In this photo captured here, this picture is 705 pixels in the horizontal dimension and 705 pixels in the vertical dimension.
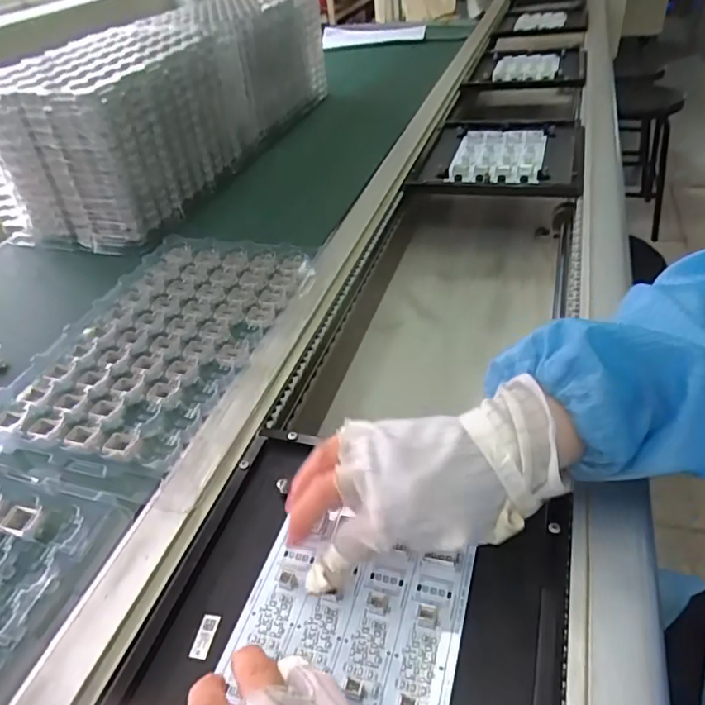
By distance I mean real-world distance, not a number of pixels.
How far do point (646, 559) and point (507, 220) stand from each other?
2.142 feet

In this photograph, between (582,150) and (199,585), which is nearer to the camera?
(199,585)

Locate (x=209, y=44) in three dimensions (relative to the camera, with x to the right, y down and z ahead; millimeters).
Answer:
(-195, -420, 757)

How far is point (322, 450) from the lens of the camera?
0.33m

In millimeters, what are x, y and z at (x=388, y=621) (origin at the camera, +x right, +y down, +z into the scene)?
(21, 160, 315)

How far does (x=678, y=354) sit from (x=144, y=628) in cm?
34.2

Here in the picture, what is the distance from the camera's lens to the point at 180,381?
46.5 centimetres

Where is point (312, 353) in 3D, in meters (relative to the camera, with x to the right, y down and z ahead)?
(-0.039, 0.001, 0.528)

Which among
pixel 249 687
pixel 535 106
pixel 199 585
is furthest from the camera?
pixel 535 106

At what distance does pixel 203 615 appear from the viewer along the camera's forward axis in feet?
1.08

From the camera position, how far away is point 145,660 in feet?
1.00

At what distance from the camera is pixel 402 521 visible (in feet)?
0.93

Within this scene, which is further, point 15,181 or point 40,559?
point 15,181

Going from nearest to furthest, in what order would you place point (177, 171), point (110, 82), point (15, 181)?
point (110, 82)
point (15, 181)
point (177, 171)

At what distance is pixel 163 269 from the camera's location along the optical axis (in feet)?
2.00

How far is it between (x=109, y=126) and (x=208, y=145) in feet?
0.74

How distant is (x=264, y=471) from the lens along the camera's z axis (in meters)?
0.40

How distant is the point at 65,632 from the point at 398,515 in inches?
8.42

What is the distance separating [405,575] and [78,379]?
1.078ft

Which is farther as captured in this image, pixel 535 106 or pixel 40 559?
pixel 535 106

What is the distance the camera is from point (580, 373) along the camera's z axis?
0.985 ft

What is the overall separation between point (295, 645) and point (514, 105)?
1488 mm

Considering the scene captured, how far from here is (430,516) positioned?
284mm
